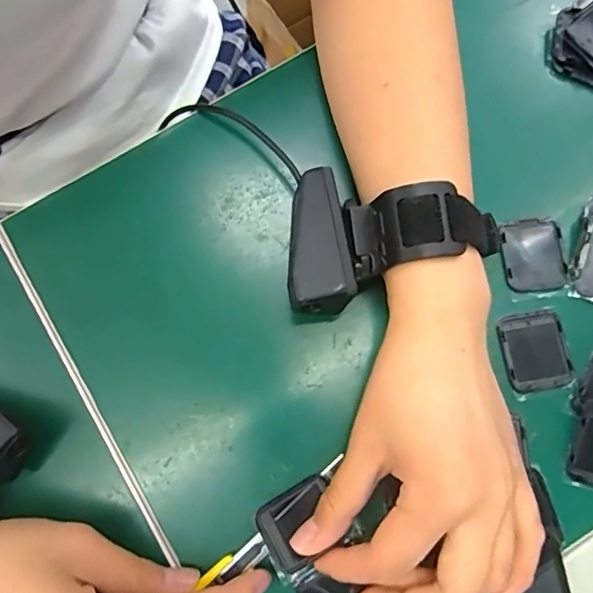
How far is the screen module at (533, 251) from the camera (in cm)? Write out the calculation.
Opposite edges: (533, 219), (533, 292)
Actual size: about 4.0 cm
Apparent size = 292 - 219 = 73 px
Focal length: about 540 px
Distance from the camera = focal length * actual size / apparent size = 540 * 4.0 / 73 = 29.6 cm
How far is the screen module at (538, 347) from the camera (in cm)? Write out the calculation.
Opposite edges: (525, 313), (544, 390)
Actual size: about 4.1 cm
Apparent size = sqrt((544 - 525)^2 + (390 - 313)^2) = 79 px
Distance from the camera = focal length * actual size / apparent size = 540 * 4.1 / 79 = 28.0 cm
